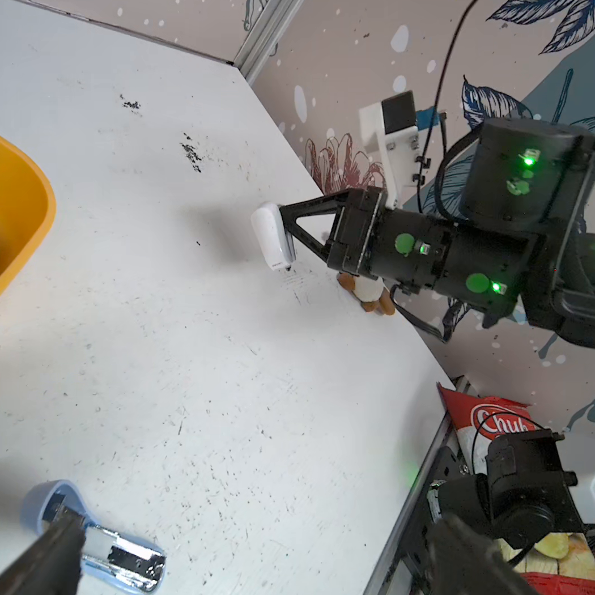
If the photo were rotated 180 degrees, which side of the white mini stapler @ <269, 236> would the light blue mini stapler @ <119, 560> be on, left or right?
right

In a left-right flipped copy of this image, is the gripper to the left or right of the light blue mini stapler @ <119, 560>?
left

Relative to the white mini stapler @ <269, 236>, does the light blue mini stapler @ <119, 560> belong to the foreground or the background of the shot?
the foreground

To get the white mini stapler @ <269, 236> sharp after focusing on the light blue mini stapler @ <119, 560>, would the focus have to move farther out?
yes

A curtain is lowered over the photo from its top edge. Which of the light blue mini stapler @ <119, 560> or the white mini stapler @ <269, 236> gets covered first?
the white mini stapler

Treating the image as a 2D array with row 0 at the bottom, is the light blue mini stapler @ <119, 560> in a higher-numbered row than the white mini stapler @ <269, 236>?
no

